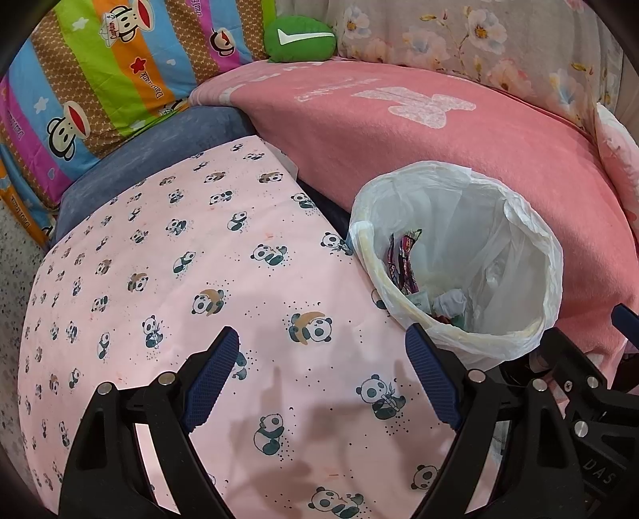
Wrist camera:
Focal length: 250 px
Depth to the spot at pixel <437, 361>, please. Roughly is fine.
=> 8 centimeters.
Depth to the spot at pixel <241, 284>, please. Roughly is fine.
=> 22 centimeters.
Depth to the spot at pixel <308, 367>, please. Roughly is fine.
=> 17 centimeters.
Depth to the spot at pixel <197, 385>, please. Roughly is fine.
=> 7 centimeters.
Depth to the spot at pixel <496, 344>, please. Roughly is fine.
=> 14 centimeters.
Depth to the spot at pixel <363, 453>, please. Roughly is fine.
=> 13 centimeters.
